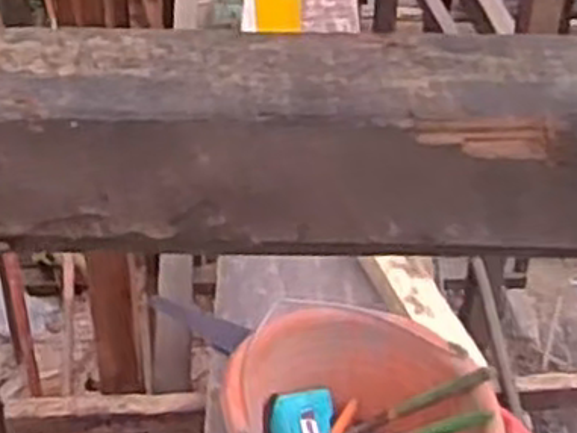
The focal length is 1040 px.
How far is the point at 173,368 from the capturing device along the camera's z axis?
1331mm

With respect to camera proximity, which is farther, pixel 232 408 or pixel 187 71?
pixel 232 408

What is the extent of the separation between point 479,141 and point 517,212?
0.022 metres

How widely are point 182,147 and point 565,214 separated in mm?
93

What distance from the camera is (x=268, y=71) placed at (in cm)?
24.8

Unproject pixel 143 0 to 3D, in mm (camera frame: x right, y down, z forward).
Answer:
(-231, -342, 1650)

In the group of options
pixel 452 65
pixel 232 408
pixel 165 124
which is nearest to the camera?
pixel 165 124

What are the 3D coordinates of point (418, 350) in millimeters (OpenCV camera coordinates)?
(129, 133, 1023)

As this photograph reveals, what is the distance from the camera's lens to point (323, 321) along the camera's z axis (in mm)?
1058

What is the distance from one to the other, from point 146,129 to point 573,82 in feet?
0.335

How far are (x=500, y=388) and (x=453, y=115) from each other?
1.037 metres

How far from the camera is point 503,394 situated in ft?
3.965

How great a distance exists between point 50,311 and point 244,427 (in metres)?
1.121

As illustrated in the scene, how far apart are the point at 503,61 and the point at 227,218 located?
0.079 metres

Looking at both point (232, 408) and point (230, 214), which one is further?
point (232, 408)

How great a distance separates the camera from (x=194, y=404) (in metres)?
1.225

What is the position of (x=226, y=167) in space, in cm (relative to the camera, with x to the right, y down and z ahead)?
(-1.4, -1.1, 23.8)

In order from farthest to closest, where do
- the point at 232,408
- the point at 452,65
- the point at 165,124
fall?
the point at 232,408
the point at 452,65
the point at 165,124

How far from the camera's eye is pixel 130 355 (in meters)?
1.212

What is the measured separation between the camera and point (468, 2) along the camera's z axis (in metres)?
2.332

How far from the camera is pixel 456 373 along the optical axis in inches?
39.33

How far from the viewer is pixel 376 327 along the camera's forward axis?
1039mm
